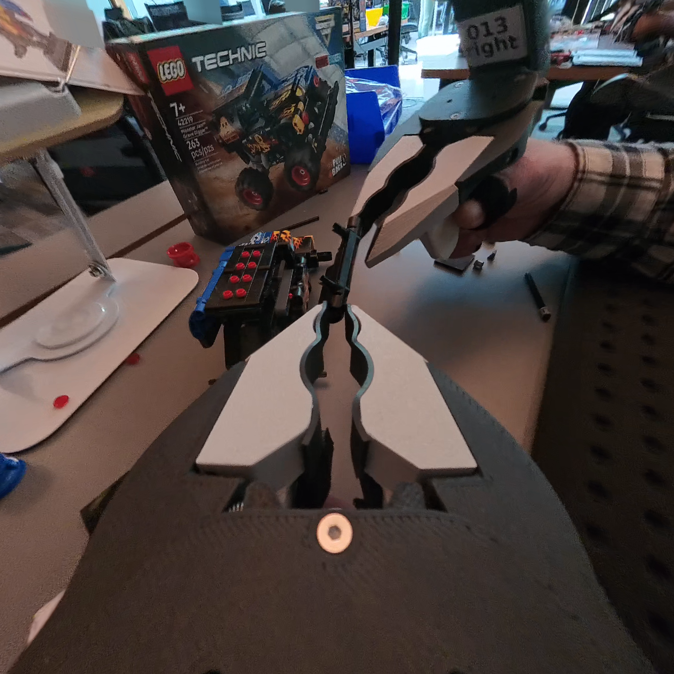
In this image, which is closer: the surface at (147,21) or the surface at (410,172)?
surface at (410,172)
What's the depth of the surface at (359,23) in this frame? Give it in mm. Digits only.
2385
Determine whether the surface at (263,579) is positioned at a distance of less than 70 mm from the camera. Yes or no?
yes
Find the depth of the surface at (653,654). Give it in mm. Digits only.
111
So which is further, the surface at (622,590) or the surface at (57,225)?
surface at (57,225)
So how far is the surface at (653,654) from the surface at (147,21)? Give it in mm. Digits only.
4292
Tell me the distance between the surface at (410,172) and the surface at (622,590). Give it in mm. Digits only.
246
